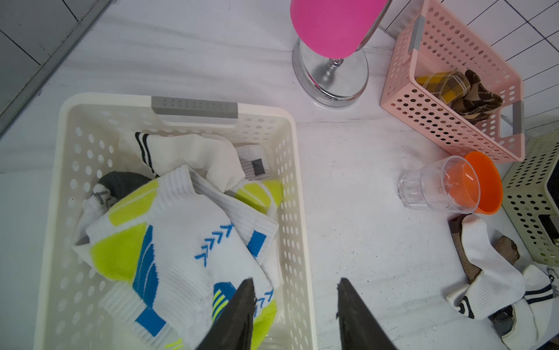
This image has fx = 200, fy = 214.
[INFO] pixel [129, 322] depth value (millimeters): 176
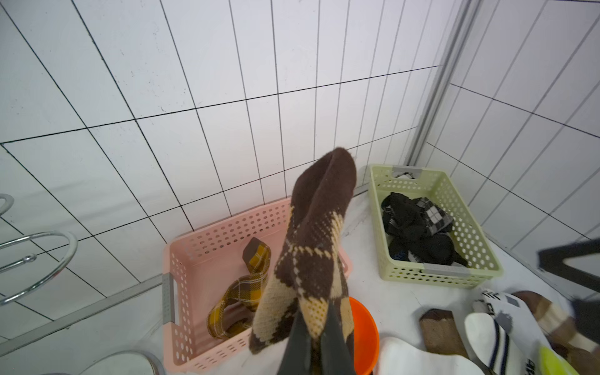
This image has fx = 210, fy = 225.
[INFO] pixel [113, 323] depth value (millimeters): 366
